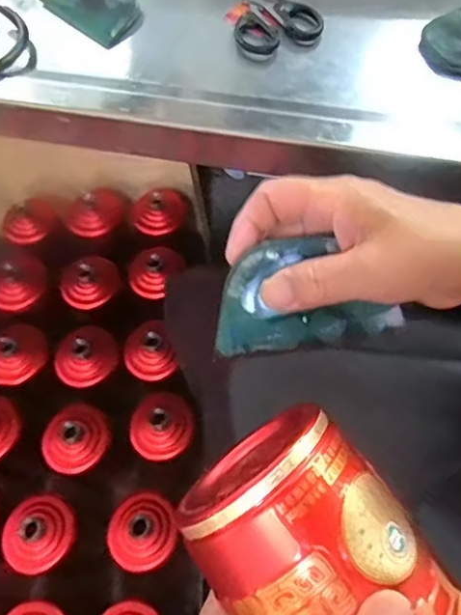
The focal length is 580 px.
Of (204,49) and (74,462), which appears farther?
(74,462)

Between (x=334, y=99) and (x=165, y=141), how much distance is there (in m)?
0.125

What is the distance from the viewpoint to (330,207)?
0.894 feet

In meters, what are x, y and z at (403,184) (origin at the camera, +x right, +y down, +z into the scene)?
(0.121, -0.086, 0.385)

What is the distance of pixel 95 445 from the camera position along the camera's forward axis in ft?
2.480

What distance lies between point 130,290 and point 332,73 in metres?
0.501

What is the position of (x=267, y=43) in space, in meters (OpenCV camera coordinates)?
(0.029, -0.205, 0.424)

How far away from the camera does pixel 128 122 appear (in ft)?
1.307

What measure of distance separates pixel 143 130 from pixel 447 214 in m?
0.232

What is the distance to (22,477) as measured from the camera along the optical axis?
834 millimetres

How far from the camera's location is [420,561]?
0.237 metres

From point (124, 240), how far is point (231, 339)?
33.14 inches

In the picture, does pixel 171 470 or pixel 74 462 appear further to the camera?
pixel 171 470

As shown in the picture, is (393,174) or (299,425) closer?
(299,425)

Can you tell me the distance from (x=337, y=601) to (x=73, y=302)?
671 mm

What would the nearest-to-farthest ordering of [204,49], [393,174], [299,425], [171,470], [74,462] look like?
[299,425] < [393,174] < [204,49] < [74,462] < [171,470]

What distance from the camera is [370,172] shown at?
1.271ft

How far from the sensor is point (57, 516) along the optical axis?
71.4 centimetres

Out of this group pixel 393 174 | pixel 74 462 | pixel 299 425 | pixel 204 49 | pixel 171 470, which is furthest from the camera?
pixel 171 470

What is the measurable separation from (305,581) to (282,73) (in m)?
0.333

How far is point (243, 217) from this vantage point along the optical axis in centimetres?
29.1

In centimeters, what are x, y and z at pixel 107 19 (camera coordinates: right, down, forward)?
(-9.9, -23.2, 44.8)

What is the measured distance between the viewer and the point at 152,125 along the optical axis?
1.305ft
